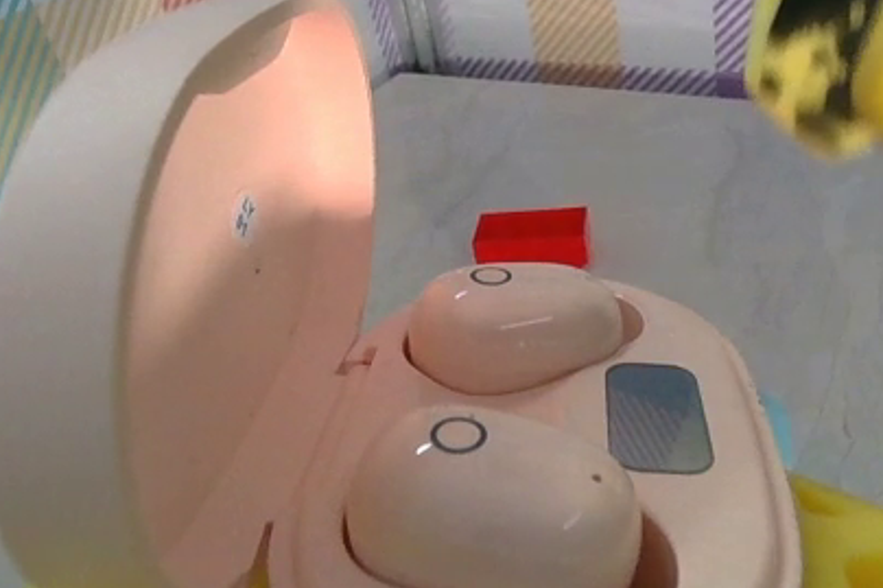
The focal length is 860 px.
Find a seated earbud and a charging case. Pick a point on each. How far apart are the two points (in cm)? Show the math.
Seated earbud: at (490, 510), depth ≈ 5.8 cm
Charging case: at (106, 283), depth ≈ 4.2 cm
Offset in the image plane ≈ 2.5 cm
Depth offset = 5.8 - 4.2 = 1.6 cm
Total distance = √(offset in the image plane² + depth offset²) = √(2.5² + 1.6²) = 3.0 cm
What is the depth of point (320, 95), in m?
0.08
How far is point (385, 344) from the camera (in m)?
0.08
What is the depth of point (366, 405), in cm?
7.5
